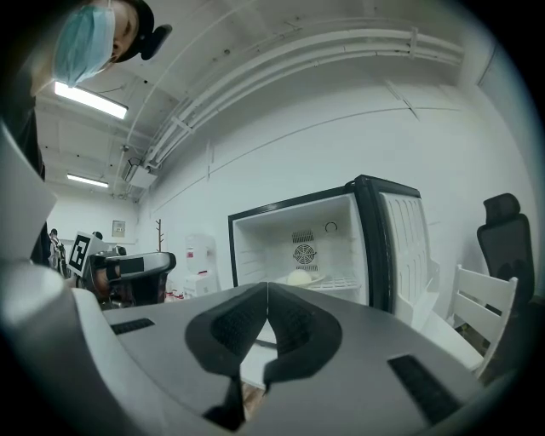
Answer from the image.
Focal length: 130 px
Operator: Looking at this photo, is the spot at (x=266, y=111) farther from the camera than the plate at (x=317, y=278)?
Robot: yes
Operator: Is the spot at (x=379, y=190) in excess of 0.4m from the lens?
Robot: no
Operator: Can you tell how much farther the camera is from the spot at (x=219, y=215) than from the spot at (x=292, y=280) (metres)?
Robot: 1.033m
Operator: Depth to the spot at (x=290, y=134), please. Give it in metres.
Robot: 1.159m
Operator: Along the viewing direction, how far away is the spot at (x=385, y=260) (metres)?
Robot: 0.196m
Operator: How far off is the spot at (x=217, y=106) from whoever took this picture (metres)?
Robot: 1.230m
